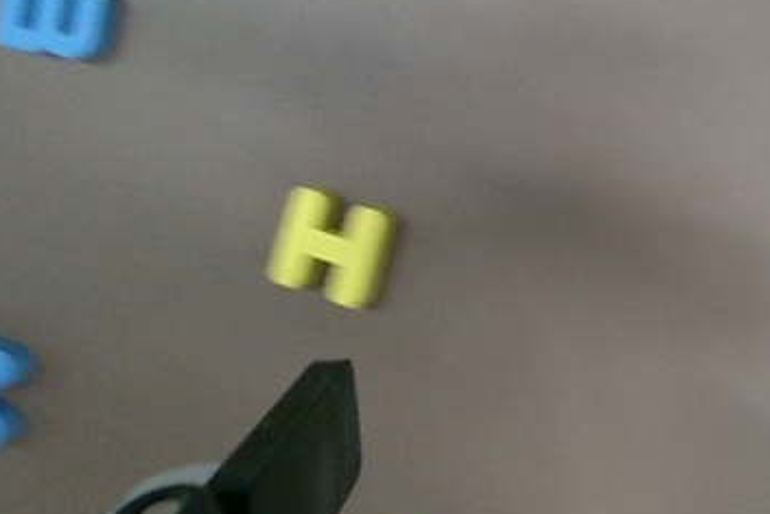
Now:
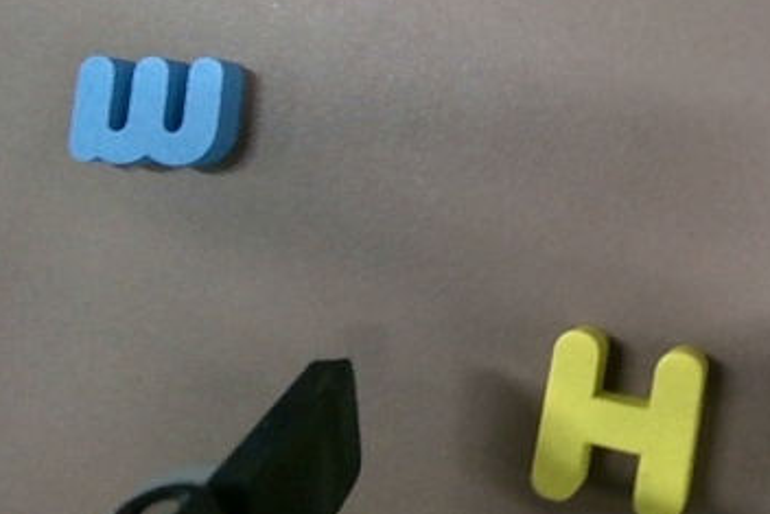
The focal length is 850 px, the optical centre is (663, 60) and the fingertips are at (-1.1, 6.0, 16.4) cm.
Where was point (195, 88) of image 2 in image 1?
[83, 7]
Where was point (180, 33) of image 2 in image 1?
out of view
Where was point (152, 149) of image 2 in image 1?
[50, 44]
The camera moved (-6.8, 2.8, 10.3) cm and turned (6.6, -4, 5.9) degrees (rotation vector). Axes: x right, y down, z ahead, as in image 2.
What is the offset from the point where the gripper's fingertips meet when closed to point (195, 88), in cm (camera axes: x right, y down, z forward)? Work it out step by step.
In image 1: (83, 7)
Lens distortion: small
Corrected for the turn = (83, 7) rotated by (-6.6, 4, -5.9) degrees = (167, 160)
Shift in y = 160 - 88 = 72 px
Pixels from centre = 160 - 60 = 100 px
Depth = (focal length * move down - pixels from centre * move ahead) / shift = (850 * 2.8 - 100 * 10.3) / 72 = (2380 - 1030) / 72 = 1350 / 72 = 18.8 cm
Right of the camera = (x - centre x) * depth / focal length = (195 - 663) * 18.8 / 850 = -10.4 cm
Down from the camera = (y - centre y) * depth / focal length = (88 - 60) * 18.8 / 850 = 0.6 cm
From the fingertips = (right, down, depth) - fingertips = (-10.4, 0.6, 18.8) - (-1.1, 6.0, 16.4) = (-9.3, -5.4, 2.4) cm
Between the fingers? no
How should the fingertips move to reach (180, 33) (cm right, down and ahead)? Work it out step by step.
In image 1: out of view, so can't triangulate
Estimated depth ≈ 19.9 cm
Right of the camera = (x - centre x) * depth / focal length = (180 - 663) * 19.9 / 850 = -11.3 cm
Down from the camera = (y - centre y) * depth / focal length = (33 - 60) * 19.9 / 850 = -0.6 cm
From the fingertips = (right, down, depth) - fingertips = (-11.3, -0.6, 19.9) - (-1.1, 6.0, 16.4) = (-10.2, -6.6, 3.5) cm
Between the fingers? no
